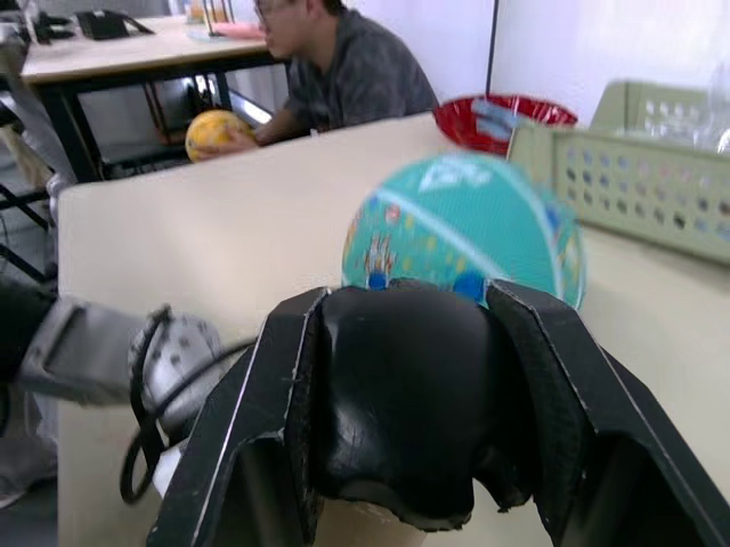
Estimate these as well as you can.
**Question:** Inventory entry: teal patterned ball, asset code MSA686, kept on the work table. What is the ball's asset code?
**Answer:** The ball's asset code is MSA686.

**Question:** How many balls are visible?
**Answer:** Two balls

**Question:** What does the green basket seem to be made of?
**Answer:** Plastic

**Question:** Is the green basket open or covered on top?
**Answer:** Open on top

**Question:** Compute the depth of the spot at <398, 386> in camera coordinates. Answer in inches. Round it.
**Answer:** 3

